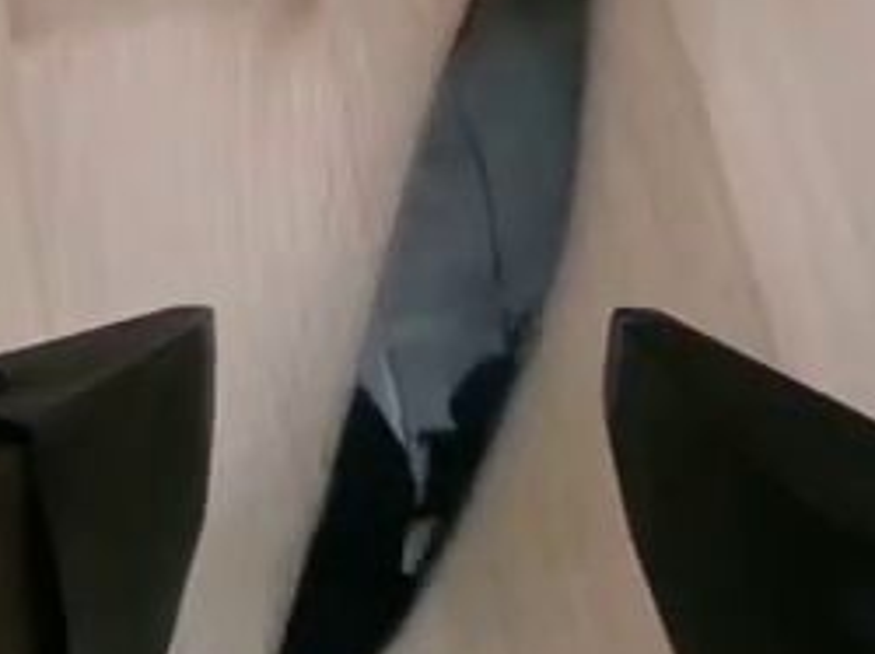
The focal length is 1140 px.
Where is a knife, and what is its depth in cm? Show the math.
Pixel: (477, 243)
Endpoints: (435, 97), (574, 135)
Apparent size = √((574 − 435)² + (135 − 97)²) = 144 px
Real size ≈ 1.9 cm
Depth = focal length × real size ÷ apparent size = 1140 × 1.9 ÷ 144 = 15.0 cm
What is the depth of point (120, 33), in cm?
16.6
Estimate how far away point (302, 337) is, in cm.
15.1
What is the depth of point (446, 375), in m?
0.14
